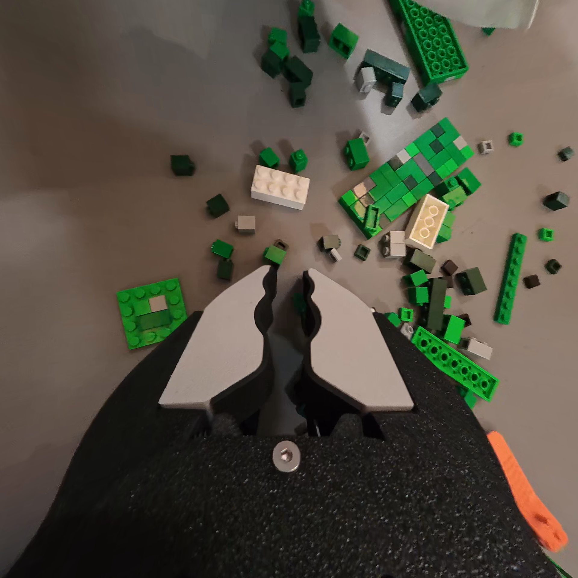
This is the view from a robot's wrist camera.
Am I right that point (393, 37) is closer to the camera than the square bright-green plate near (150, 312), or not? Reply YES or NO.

NO

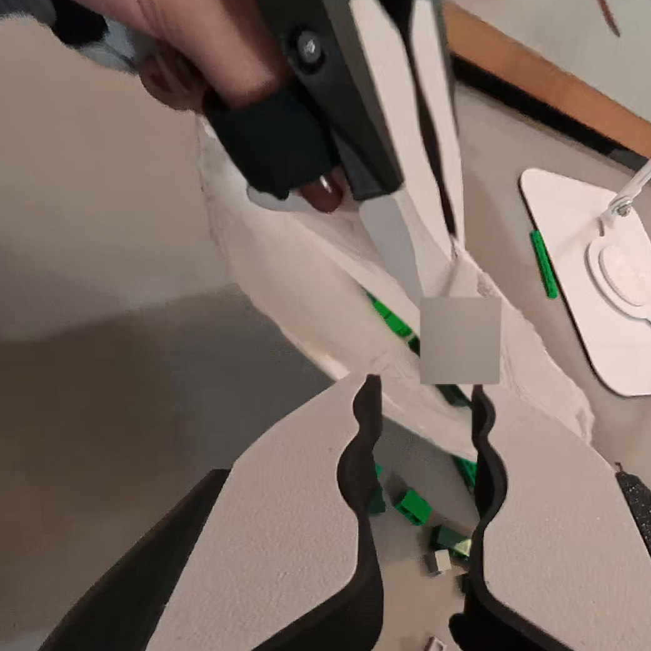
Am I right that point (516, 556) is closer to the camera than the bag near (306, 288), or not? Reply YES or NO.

YES

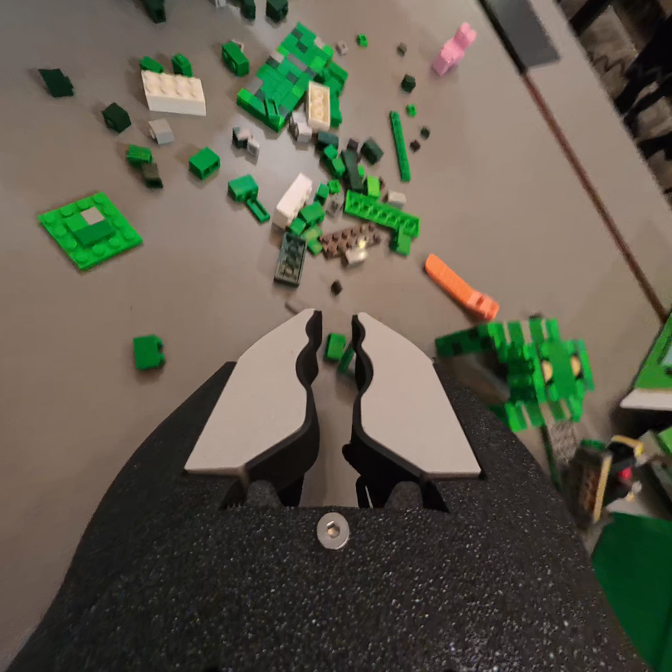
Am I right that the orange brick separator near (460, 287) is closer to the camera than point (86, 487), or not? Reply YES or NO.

NO

